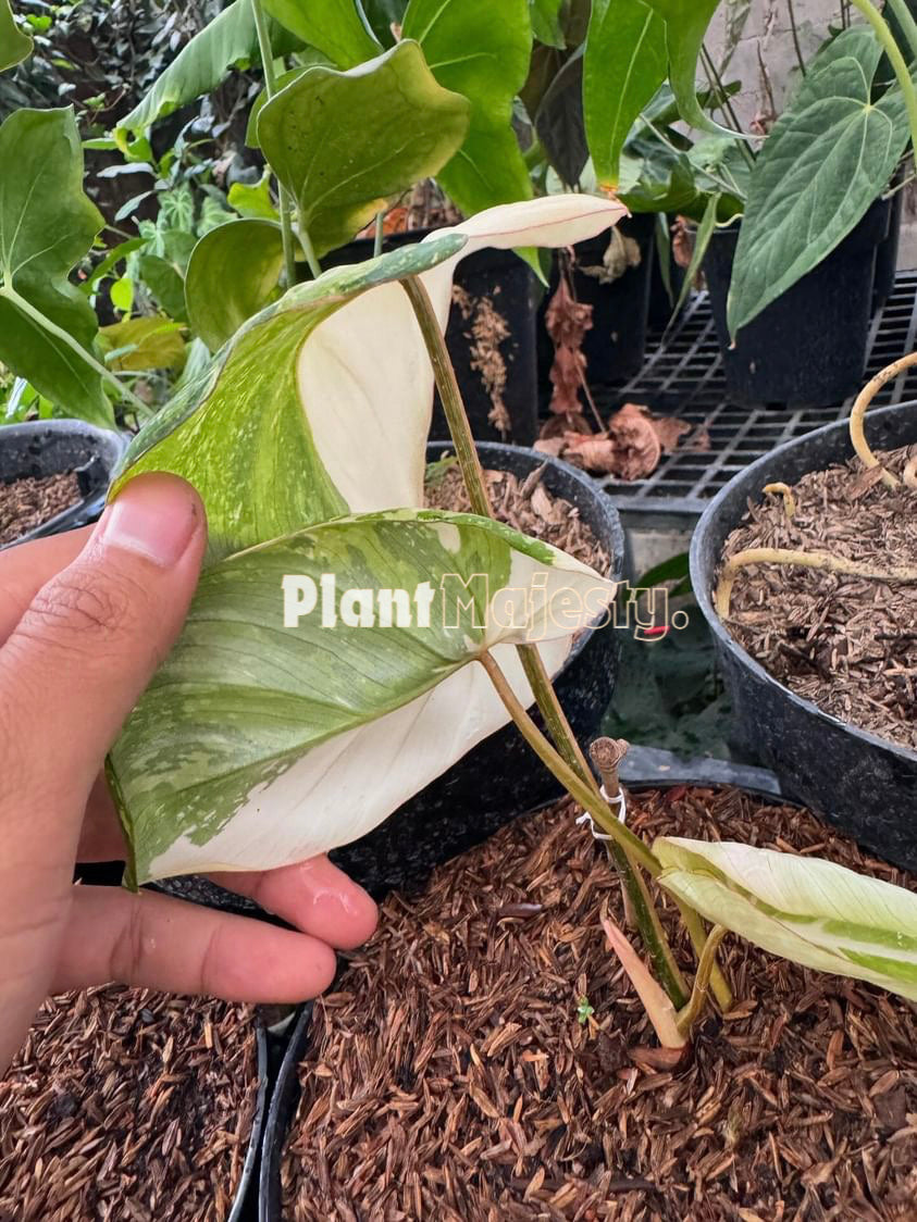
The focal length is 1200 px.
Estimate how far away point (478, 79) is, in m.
0.432
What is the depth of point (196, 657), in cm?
28.7
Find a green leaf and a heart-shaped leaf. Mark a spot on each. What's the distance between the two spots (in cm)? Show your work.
Green leaf: at (333, 689), depth ≈ 28.3 cm
Heart-shaped leaf: at (333, 385), depth ≈ 30.5 cm
Difference across the image ≈ 7.6 cm
Depth difference = 30.5 - 28.3 = 2.2 cm
Straight-line distance = √(difference across the image² + depth difference²) = √(7.6² + 2.2²) = 7.9 cm
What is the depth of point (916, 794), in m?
0.327
